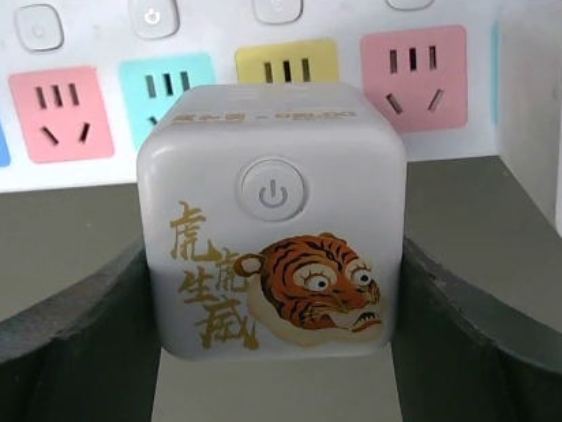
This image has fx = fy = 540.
Looking at pixel column 232, row 3 and pixel column 209, row 421, what sits nearer the lens is pixel column 232, row 3.
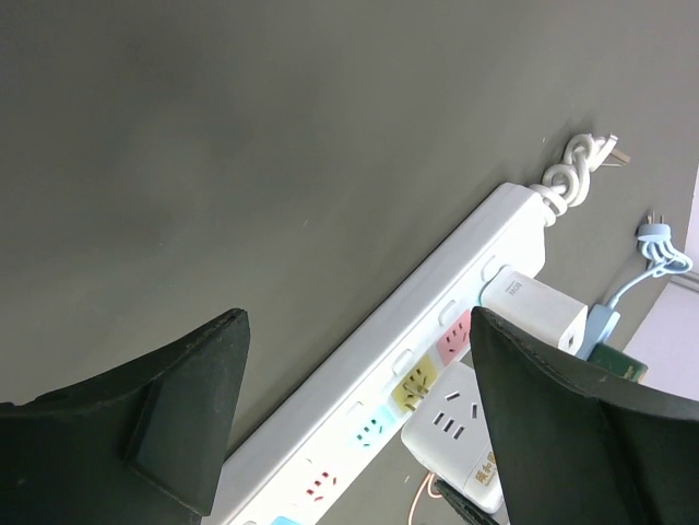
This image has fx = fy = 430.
Looking at pixel column 442, row 171 and pixel column 56, row 22, what sits nearer the lens is pixel column 56, row 22.
